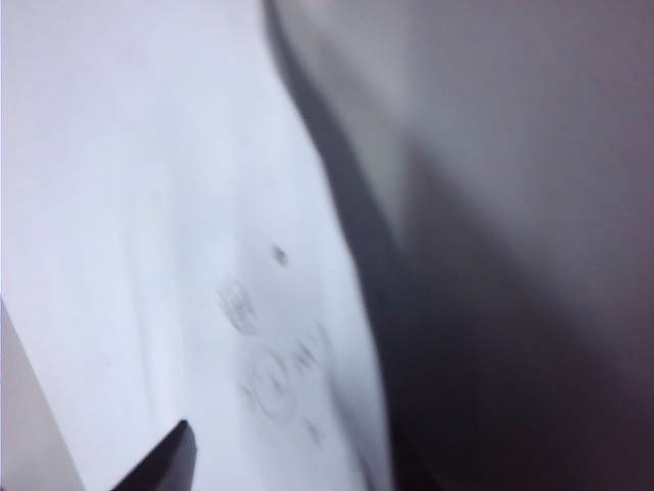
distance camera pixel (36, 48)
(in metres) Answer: 0.158
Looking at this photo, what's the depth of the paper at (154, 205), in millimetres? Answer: 134
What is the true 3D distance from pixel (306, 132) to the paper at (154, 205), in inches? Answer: 2.4
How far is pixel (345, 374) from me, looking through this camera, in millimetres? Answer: 103
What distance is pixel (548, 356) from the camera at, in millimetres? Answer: 76
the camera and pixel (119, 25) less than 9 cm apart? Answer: No
